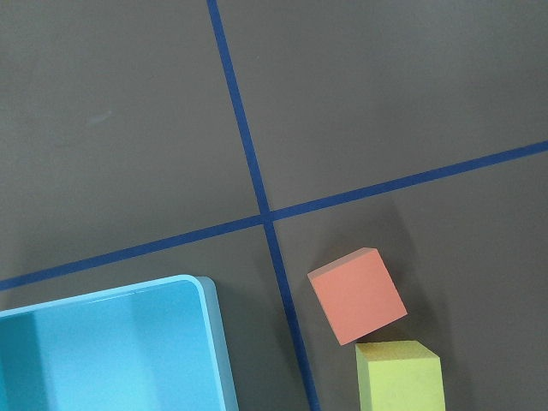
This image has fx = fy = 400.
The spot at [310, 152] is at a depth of 407 mm.
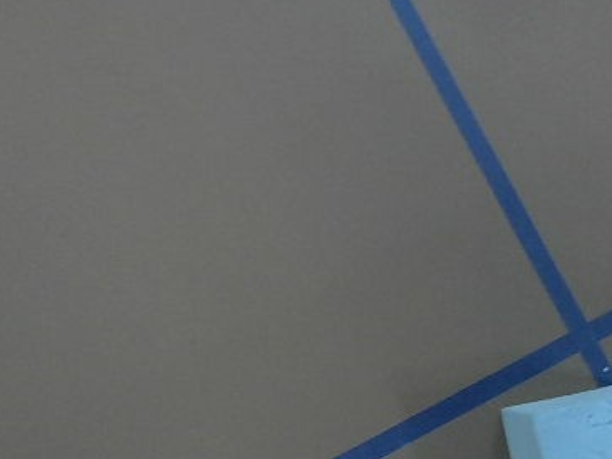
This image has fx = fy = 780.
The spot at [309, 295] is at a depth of 340 mm.
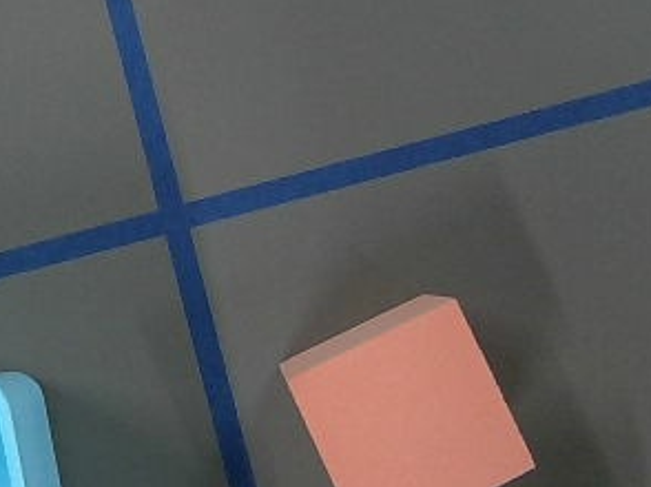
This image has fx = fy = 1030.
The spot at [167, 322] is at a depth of 401 mm.
